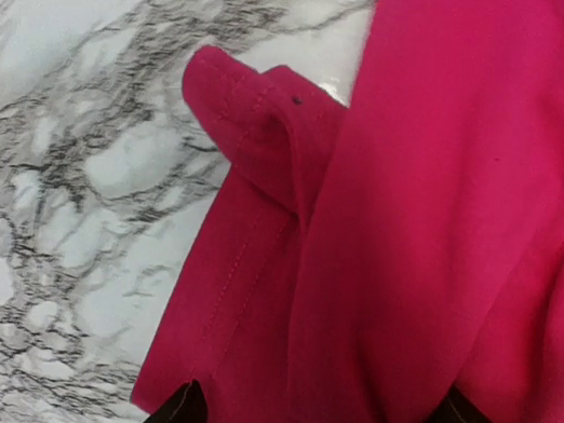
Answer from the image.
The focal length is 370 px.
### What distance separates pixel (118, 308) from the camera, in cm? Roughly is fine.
~11 cm

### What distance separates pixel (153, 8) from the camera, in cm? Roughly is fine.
~12 cm

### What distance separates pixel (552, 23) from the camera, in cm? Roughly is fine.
~8 cm

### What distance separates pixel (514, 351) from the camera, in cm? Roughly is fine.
~8 cm

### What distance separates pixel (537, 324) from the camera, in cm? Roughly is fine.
~8 cm

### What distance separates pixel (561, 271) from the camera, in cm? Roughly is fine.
~8 cm

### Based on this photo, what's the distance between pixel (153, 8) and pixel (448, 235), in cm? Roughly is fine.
~12 cm

